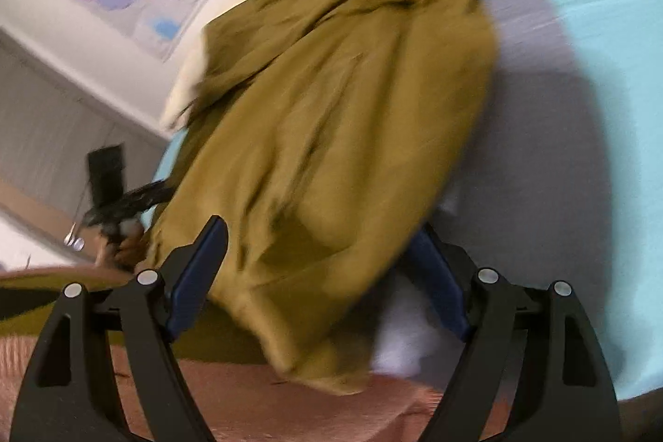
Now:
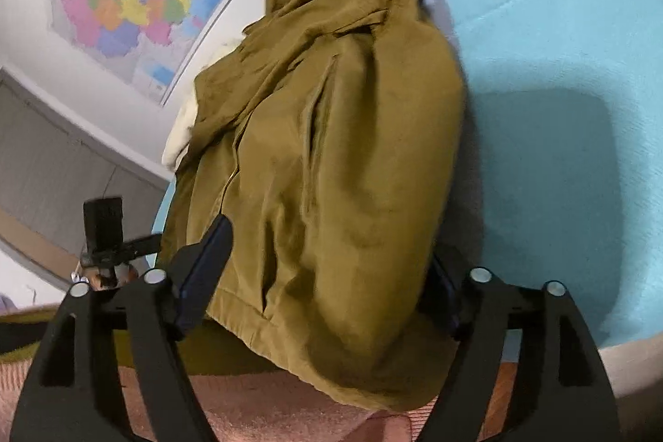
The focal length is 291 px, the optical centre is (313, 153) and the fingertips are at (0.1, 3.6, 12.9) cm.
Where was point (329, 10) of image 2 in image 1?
out of view
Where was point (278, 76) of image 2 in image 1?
[304, 33]
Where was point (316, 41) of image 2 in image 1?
out of view
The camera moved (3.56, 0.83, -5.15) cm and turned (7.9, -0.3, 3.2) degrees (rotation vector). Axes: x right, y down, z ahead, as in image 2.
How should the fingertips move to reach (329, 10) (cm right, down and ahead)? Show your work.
Match in image 1: out of view, so can't triangulate
Estimated depth ≈ 30.4 cm
Right of the camera ≈ 1.9 cm
Down from the camera ≈ -16.5 cm
Offset = (right, down, depth) - fingertips = (1.9, -16.5, 30.4) - (0.1, 3.6, 12.9) = (1.8, -20.1, 17.5) cm
Between the fingers? no
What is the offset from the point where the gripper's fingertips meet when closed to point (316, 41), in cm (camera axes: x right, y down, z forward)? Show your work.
Match in image 1: out of view, so can't triangulate
Estimated depth ≈ 27.4 cm
Right of the camera ≈ 0.3 cm
Down from the camera ≈ -11.2 cm
Offset = (right, down, depth) - fingertips = (0.3, -11.2, 27.4) - (0.1, 3.6, 12.9) = (0.2, -14.8, 14.5) cm
Between the fingers? no
